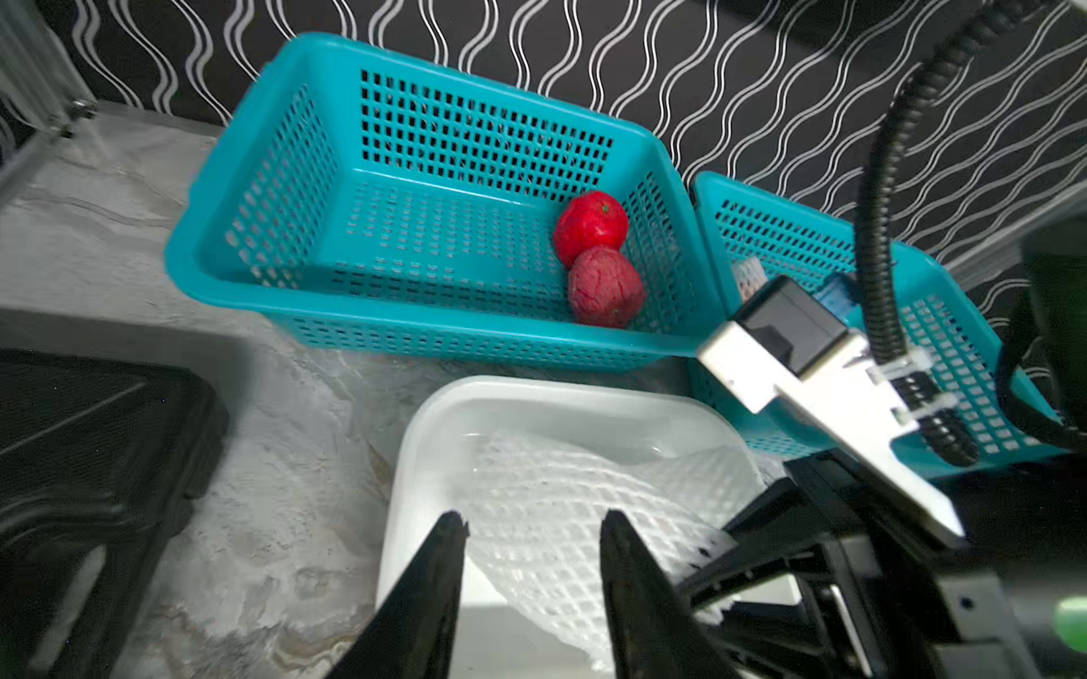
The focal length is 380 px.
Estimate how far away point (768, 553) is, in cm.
13.9
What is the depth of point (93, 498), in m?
0.161
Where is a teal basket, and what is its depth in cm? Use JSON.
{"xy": [390, 177], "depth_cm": 39.5}
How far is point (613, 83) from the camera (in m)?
0.376
